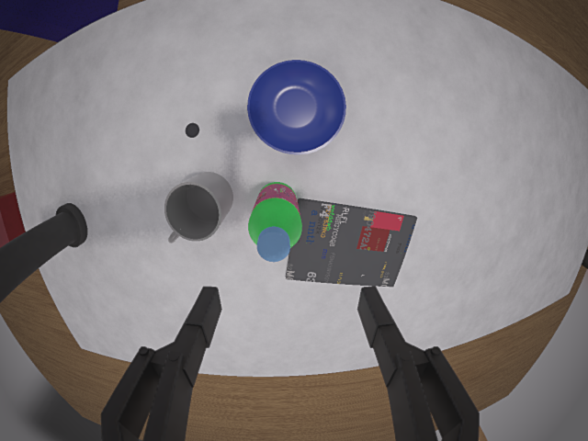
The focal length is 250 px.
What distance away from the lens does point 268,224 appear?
231 mm

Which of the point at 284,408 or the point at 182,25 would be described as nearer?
the point at 182,25

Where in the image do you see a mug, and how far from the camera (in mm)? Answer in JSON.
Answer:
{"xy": [197, 207], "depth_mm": 356}

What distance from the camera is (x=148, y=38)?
0.852ft

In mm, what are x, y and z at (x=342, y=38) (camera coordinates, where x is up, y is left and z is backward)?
(263, -70, -281)

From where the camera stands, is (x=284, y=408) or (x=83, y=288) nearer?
(x=83, y=288)

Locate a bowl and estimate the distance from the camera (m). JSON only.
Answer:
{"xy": [297, 107], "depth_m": 0.313}

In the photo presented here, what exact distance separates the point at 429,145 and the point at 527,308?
2.387ft

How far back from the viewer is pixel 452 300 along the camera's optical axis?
45.8 cm

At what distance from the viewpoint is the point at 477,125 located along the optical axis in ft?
1.075

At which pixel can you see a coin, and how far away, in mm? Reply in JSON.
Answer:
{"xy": [192, 130], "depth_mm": 317}

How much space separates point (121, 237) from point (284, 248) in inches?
13.47

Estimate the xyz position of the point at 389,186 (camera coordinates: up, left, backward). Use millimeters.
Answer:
(52, -149, -362)

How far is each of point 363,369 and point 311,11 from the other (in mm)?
2162

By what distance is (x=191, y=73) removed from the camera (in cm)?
29.0

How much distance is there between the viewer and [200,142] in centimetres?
32.7

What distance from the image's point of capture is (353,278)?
1.332 feet

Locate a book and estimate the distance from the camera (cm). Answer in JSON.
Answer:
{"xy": [349, 244], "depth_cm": 38.3}

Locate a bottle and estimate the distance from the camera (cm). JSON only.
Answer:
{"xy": [275, 221], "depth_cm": 23.3}

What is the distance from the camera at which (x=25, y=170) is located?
30.4cm

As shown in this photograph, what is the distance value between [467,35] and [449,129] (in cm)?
19.4

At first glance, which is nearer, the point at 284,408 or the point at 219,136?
the point at 219,136
